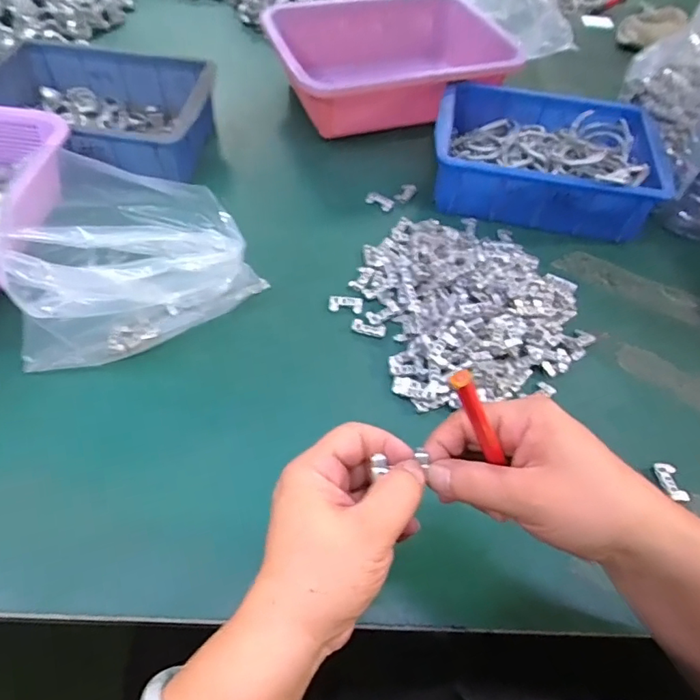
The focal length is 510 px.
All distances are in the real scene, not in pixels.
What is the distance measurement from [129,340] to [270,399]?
13.3 centimetres

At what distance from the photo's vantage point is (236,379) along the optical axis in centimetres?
48.0

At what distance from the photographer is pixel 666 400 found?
0.451m

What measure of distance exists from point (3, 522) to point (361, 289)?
355mm

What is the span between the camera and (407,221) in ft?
1.840

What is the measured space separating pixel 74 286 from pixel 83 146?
255 mm

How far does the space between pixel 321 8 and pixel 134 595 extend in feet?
2.522

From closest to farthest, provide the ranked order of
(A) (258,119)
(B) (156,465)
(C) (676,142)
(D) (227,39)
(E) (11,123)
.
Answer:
1. (B) (156,465)
2. (E) (11,123)
3. (C) (676,142)
4. (A) (258,119)
5. (D) (227,39)

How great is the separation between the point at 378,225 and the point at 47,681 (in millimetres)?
1014

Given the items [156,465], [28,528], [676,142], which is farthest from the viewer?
[676,142]

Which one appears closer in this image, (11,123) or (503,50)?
(11,123)

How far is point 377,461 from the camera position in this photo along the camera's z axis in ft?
0.884

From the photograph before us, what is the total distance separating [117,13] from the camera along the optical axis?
0.787 meters

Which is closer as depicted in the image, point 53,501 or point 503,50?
point 53,501

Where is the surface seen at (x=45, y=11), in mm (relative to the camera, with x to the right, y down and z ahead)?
(-438, -487, 738)

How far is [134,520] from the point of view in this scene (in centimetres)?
44.4

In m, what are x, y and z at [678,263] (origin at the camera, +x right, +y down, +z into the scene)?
(0.368, -0.097, 0.575)

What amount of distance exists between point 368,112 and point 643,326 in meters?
0.385

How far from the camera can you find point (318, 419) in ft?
1.551

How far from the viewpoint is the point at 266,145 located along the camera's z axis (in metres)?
0.658

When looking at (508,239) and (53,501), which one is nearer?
(53,501)

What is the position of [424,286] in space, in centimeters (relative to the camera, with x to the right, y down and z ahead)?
(7.1, -6.0, 49.0)

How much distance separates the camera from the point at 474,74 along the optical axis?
2.103ft
